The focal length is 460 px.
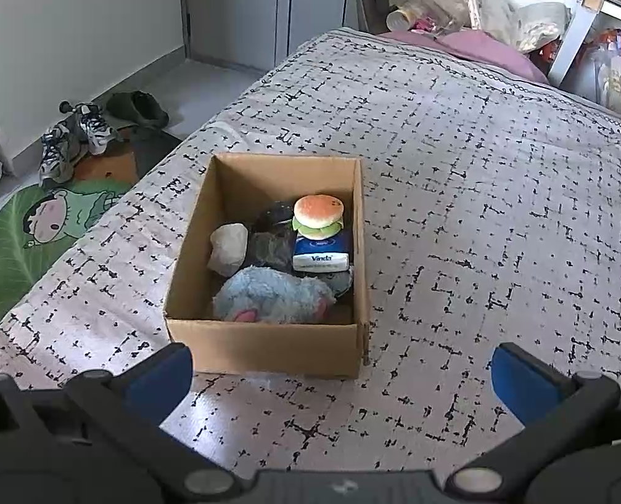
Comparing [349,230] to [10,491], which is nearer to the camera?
[10,491]

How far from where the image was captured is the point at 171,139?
4.417ft

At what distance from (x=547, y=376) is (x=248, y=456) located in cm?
30.6

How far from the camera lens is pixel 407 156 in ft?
2.041

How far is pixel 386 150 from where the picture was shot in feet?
2.066

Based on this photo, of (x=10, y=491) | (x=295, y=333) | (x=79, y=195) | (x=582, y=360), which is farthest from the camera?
(x=79, y=195)

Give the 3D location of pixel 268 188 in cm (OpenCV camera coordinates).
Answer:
(-4.5, -6.7, 48.8)

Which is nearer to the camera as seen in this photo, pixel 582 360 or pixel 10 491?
pixel 10 491

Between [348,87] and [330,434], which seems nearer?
[330,434]

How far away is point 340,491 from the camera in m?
0.059

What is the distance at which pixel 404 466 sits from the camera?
1.115ft

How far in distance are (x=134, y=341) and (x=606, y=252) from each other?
0.557 metres

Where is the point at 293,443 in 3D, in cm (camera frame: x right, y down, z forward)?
(-1.6, 15.9, 35.8)

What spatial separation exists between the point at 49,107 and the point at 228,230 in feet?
4.148

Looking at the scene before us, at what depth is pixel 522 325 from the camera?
0.426 metres

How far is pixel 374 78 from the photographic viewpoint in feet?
2.507

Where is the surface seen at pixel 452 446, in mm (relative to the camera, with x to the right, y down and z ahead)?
(116, 164, 348)

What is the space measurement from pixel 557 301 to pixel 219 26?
167.3 cm

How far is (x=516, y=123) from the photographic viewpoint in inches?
27.29

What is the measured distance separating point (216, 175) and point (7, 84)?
3.718ft

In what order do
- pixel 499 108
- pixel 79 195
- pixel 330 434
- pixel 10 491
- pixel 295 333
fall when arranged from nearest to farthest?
1. pixel 10 491
2. pixel 295 333
3. pixel 330 434
4. pixel 499 108
5. pixel 79 195

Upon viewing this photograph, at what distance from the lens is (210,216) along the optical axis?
0.456 metres

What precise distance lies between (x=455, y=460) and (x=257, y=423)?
0.169m
